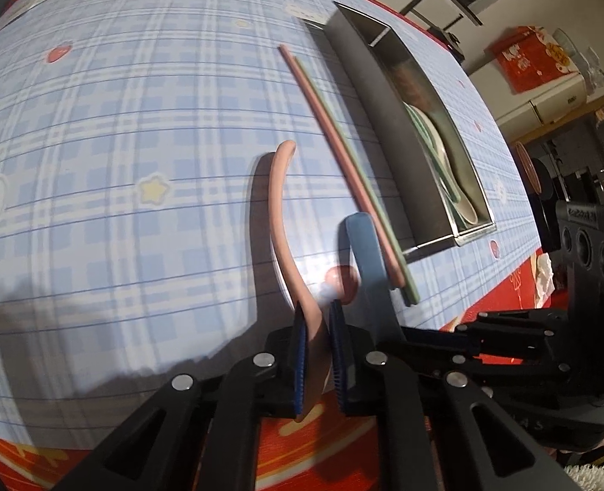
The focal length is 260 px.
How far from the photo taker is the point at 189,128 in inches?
4.95

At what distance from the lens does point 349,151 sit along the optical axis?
16.2cm

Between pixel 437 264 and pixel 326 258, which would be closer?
pixel 326 258

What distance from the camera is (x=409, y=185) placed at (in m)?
0.170

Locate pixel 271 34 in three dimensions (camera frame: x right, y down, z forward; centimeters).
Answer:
(-3.1, -18.9, 17.8)

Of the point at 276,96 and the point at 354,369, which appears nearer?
the point at 354,369

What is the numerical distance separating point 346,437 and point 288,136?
0.185m

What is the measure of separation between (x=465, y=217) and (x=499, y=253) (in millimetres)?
150

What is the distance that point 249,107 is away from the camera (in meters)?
0.147

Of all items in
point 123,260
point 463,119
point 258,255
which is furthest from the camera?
point 463,119

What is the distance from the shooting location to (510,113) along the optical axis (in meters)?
1.154

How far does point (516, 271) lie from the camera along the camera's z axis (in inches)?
11.38

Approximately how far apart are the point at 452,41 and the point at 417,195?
142.6cm

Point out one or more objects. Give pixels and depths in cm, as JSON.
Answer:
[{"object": "pink spoon", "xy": [276, 211], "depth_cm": 12.2}]

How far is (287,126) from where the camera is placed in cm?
15.6

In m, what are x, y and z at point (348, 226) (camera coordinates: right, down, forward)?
(0.027, -0.011, 0.148)

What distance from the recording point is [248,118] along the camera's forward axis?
14.4 centimetres

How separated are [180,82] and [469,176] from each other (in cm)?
24.5
